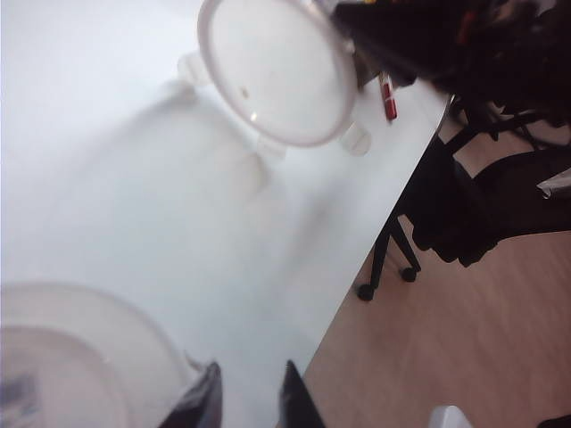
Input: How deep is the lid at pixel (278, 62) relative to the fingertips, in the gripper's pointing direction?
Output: Counting only the direction the gripper points, the lid at pixel (278, 62) is ahead of the jaw tips by 27.6 centimetres.
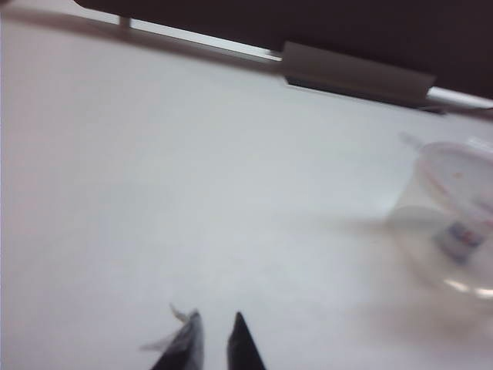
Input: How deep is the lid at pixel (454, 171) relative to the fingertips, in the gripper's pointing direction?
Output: Counting only the direction the gripper points, the lid at pixel (454, 171) is ahead of the jaw tips by 26.5 centimetres.
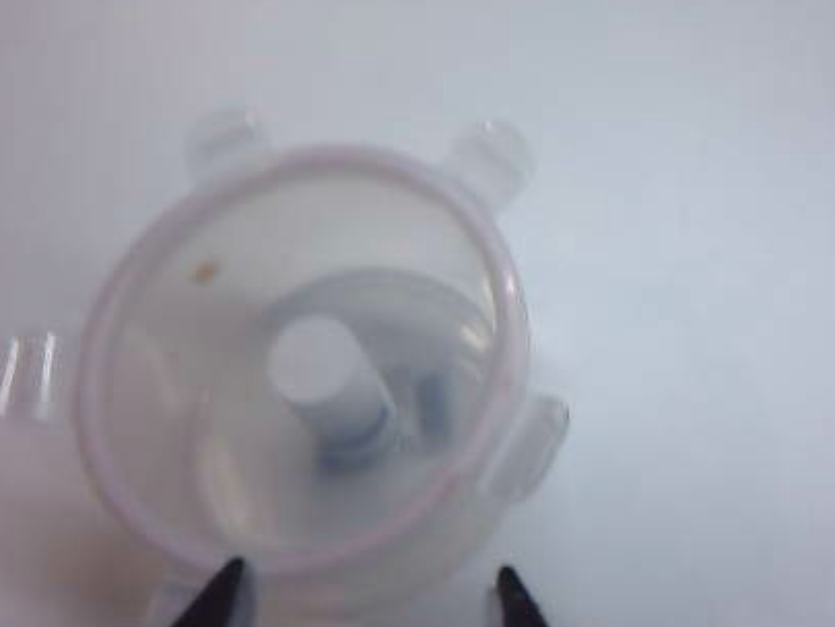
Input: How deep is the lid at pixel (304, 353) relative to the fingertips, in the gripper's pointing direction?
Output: Counting only the direction the gripper points, the lid at pixel (304, 353) is ahead of the jaw tips by 18.5 centimetres.
